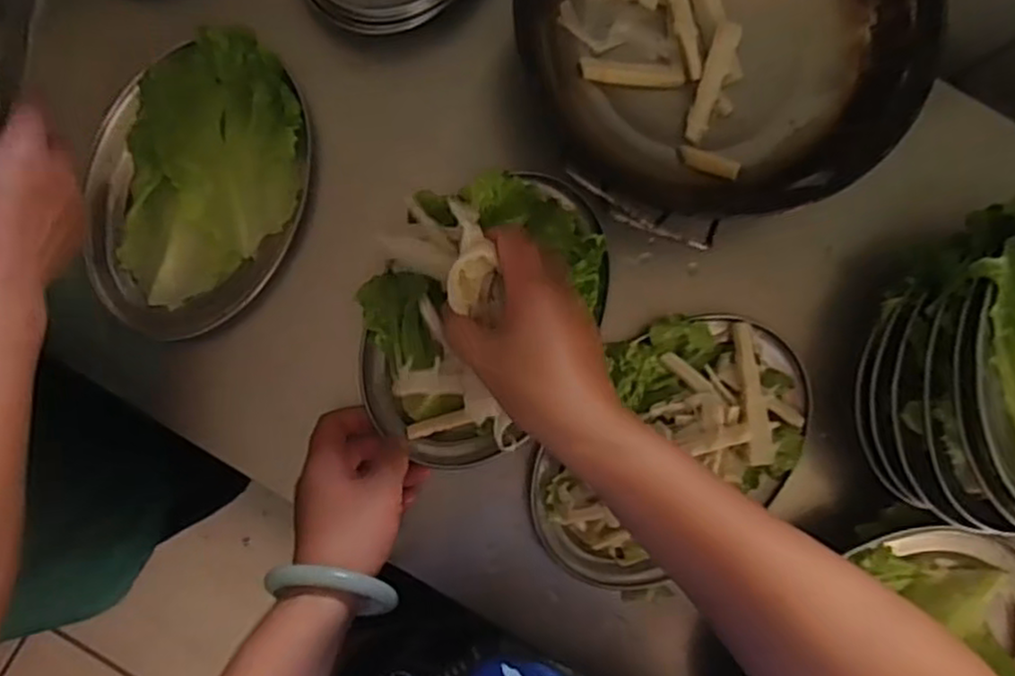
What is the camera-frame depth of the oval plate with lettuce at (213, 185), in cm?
50.7
